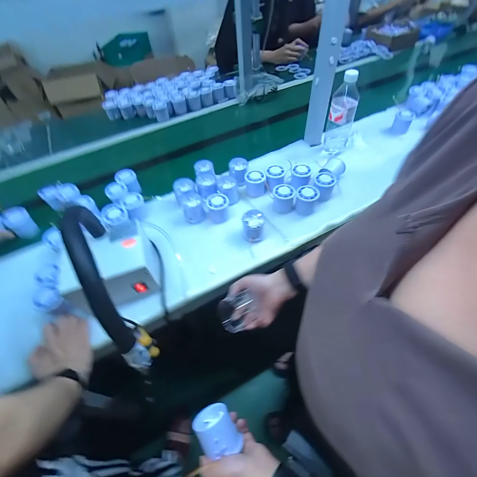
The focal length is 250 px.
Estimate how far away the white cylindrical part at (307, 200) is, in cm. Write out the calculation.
Opposite edges: (307, 185), (307, 215)
Physical size ≈ 7.8 cm
Size in the image = 215 - 185 = 30 px
Distance = focal length · physical size / size in the image = 250 · 7.8 / 30 = 65.0 cm
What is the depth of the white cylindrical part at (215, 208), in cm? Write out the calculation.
Opposite edges: (217, 192), (217, 224)
Physical size ≈ 8.1 cm
Size in the image = 224 - 192 = 32 px
Distance = focal length · physical size / size in the image = 250 · 8.1 / 32 = 63.3 cm
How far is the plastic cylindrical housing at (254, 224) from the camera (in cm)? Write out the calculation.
Opposite edges: (253, 209), (253, 243)
Physical size ≈ 8.0 cm
Size in the image = 243 - 209 = 34 px
Distance = focal length · physical size / size in the image = 250 · 8.0 / 34 = 58.8 cm
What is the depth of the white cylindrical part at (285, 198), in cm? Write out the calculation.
Opposite edges: (283, 183), (283, 213)
Physical size ≈ 7.8 cm
Size in the image = 213 - 183 = 30 px
Distance = focal length · physical size / size in the image = 250 · 7.8 / 30 = 65.0 cm
